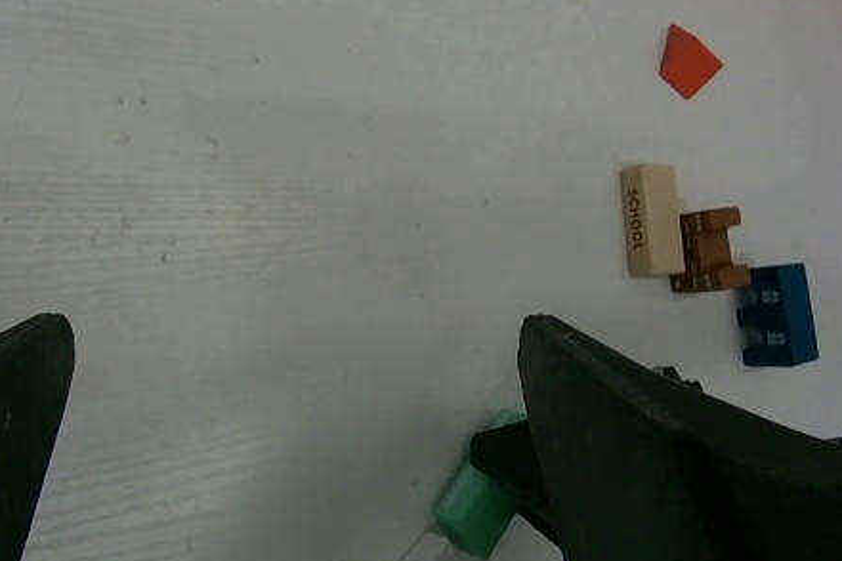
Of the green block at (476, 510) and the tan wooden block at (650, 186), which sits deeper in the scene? The tan wooden block
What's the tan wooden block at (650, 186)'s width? 3.0 cm
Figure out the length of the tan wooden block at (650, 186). 6.1 cm
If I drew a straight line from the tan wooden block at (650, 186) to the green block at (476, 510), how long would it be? 19.9 cm
